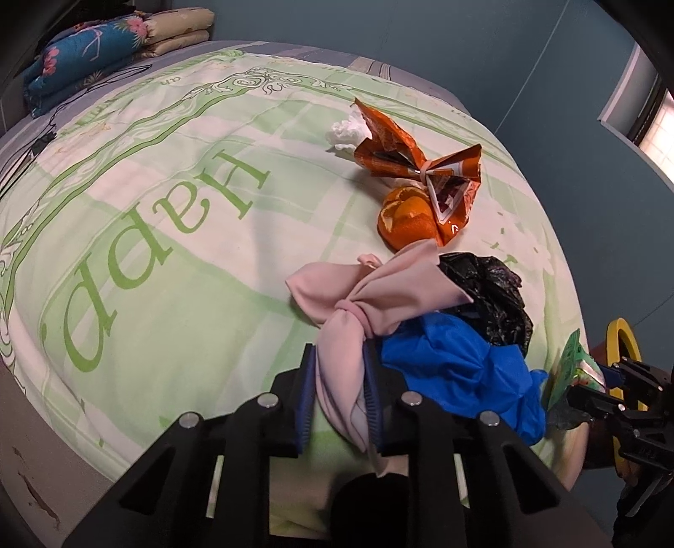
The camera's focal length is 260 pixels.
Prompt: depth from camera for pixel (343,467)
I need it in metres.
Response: Somewhere near 0.107 m.

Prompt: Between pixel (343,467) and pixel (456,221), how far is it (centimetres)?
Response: Straight line: 20.2 cm.

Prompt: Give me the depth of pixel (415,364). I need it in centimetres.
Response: 11.0 cm.

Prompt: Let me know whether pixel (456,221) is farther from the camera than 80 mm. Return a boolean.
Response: true

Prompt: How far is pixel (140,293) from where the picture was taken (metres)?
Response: Depth: 0.124 m.

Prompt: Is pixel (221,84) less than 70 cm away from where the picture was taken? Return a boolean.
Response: true

